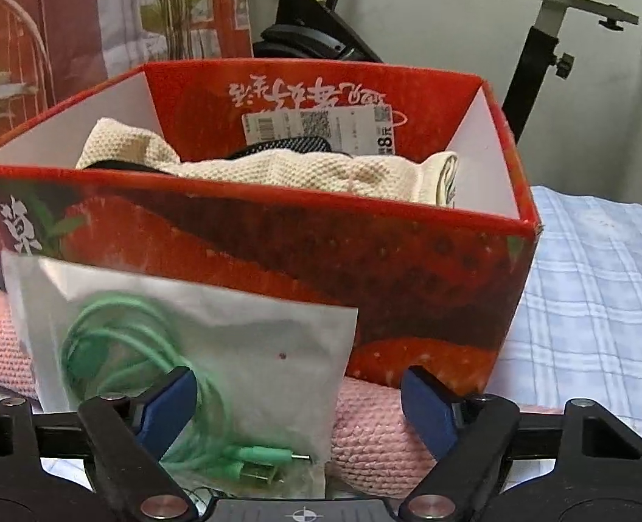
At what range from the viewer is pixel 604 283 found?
0.334 m

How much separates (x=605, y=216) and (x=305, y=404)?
451 mm

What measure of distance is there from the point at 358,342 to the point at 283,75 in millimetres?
270

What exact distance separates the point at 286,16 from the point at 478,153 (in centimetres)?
103.5

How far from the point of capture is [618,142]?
1116 mm

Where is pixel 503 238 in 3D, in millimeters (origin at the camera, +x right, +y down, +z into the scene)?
(66, -8, 154)

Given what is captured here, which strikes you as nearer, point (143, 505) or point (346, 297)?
point (143, 505)

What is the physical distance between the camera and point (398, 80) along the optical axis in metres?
0.355

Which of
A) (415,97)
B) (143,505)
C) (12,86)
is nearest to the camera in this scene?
(143,505)

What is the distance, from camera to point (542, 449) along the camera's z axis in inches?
3.10

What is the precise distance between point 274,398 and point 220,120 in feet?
1.113

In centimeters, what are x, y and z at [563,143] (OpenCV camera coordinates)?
(73.4, -35.2, 119.5)

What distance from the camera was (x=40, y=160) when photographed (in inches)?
11.19

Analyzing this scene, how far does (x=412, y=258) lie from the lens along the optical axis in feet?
0.551

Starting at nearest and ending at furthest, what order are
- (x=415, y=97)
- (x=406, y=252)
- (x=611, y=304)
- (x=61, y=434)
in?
(x=61, y=434), (x=406, y=252), (x=611, y=304), (x=415, y=97)

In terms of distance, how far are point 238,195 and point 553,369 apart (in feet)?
0.749

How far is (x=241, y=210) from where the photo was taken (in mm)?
174

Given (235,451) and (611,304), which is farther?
(611,304)

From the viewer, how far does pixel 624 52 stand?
96.6 centimetres

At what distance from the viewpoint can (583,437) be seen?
0.073 meters

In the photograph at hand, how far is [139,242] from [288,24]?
110.7cm

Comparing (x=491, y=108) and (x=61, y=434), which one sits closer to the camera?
(x=61, y=434)

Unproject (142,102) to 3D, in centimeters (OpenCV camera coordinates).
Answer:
(-17.3, -15.6, 40.1)
